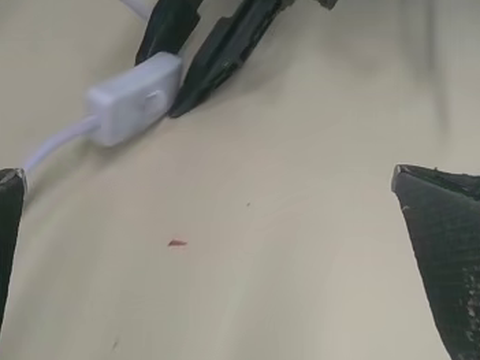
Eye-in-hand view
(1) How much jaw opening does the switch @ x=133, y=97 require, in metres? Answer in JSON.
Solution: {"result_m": 0.029}
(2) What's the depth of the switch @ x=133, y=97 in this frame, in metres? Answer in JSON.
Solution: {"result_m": 0.233}
